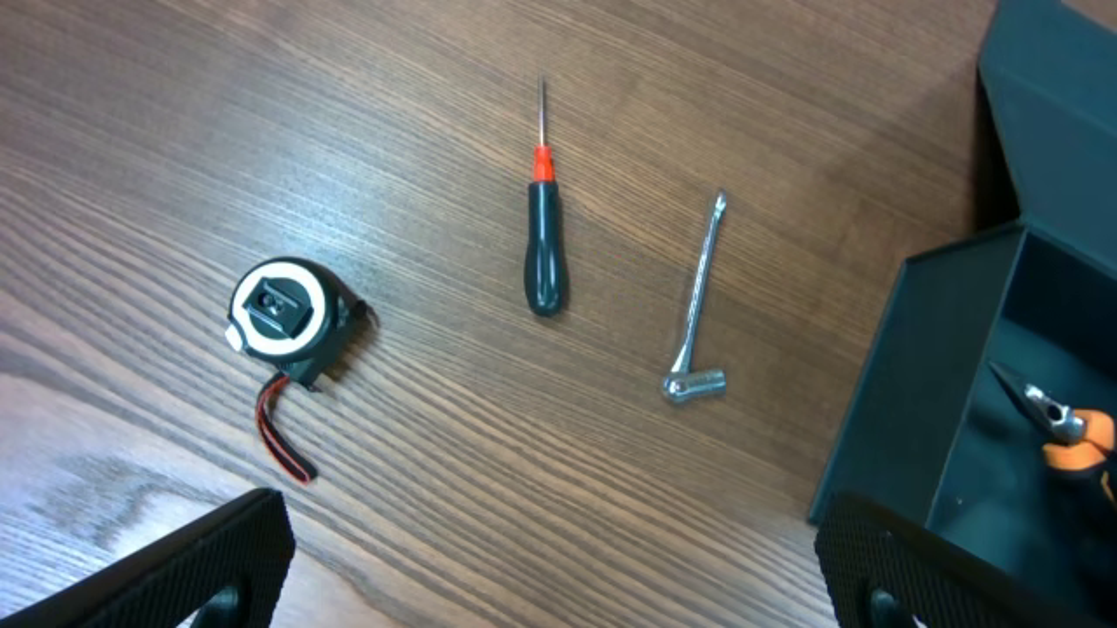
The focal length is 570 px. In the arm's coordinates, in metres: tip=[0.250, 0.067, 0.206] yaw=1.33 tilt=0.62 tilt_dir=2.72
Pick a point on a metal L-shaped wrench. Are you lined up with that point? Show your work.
Metal L-shaped wrench: pixel (698, 306)
Spot straight below the gripper: (505, 436)
Gap right in the image: about 0.112 m
Gap up in the image: about 0.076 m
Image right, in the arm's axes = (cos(yaw), sin(yaw)) = (cos(1.33), sin(1.33)) = (0.238, 0.971)
Image up, in the arm's axes = (-sin(yaw), cos(yaw)) = (-0.971, 0.238)
Move = gap right * image right + gap up * image up = 0.112 * (0.238, 0.971) + 0.076 * (-0.971, 0.238) = (-0.047, 0.127) m
Goal = tip + move = (0.250, 0.067) + (-0.047, 0.127) = (0.203, 0.194) m
Length of the move = sqrt((-0.047)^2 + 0.127^2) = 0.135 m
Lined up (within 0.02 m)? 0.135 >= 0.02, so no
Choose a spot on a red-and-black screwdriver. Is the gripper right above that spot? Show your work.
Red-and-black screwdriver: pixel (545, 227)
Spot straight below the gripper: (505, 436)
Gap right in the image: about 0.019 m
Gap up in the image: about 0.115 m
Image right, in the arm's axes = (cos(yaw), sin(yaw)) = (cos(1.33), sin(1.33)) = (0.238, 0.971)
Image up, in the arm's axes = (-sin(yaw), cos(yaw)) = (-0.971, 0.238)
Move = gap right * image right + gap up * image up = 0.019 * (0.238, 0.971) + 0.115 * (-0.971, 0.238) = (-0.107, 0.046) m
Goal = tip + move = (0.250, 0.067) + (-0.107, 0.046) = (0.143, 0.113) m
Length of the move = sqrt((-0.107)^2 + 0.046^2) = 0.116 m
Lined up (within 0.02 m)? 0.116 >= 0.02, so no
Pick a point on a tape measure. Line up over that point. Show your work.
Tape measure: pixel (288, 323)
Spot straight below the gripper: (505, 436)
Gap right in the image: about -0.106 m
Gap up in the image: about 0.054 m
Image right, in the arm's axes = (cos(yaw), sin(yaw)) = (cos(1.33), sin(1.33)) = (0.238, 0.971)
Image up, in the arm's axes = (-sin(yaw), cos(yaw)) = (-0.971, 0.238)
Move = gap right * image right + gap up * image up = -0.106 * (0.238, 0.971) + 0.054 * (-0.971, 0.238) = (-0.078, -0.090) m
Goal = tip + move = (0.250, 0.067) + (-0.078, -0.090) = (0.172, -0.023) m
Length of the move = sqrt((-0.078)^2 + (-0.090)^2) = 0.119 m
Lined up before moving (within 0.02 m)? 0.119 >= 0.02, so no
